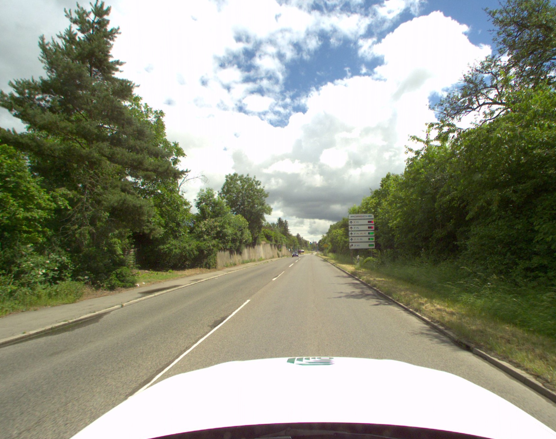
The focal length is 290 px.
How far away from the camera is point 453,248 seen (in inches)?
612

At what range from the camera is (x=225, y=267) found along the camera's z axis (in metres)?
28.8

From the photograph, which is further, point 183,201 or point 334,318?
point 183,201

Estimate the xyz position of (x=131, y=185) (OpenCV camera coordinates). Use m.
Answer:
(-6.51, -1.46, 13.97)

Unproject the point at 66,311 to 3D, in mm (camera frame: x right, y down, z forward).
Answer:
(-6121, 2709, 8823)

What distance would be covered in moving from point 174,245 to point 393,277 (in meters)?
16.4

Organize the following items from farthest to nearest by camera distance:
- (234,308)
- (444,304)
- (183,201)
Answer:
(183,201), (234,308), (444,304)

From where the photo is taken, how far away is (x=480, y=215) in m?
10.7

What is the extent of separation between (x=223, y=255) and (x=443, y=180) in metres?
21.7

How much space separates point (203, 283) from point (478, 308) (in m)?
13.1

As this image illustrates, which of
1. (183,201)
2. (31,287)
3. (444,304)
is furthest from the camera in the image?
(183,201)

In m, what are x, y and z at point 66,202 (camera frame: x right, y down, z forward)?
(-7.22, -0.50, 10.81)

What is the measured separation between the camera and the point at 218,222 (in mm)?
25986

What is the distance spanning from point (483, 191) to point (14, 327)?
1346 cm

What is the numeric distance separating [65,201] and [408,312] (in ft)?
37.9

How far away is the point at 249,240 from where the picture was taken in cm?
3935

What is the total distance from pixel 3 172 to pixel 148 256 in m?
13.3

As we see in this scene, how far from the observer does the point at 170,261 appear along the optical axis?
23.1m

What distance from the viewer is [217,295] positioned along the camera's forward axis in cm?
1069

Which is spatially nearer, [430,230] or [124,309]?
[124,309]

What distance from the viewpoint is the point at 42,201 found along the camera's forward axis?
10.0m

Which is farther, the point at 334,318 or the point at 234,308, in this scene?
the point at 234,308

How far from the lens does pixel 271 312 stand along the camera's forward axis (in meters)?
6.97
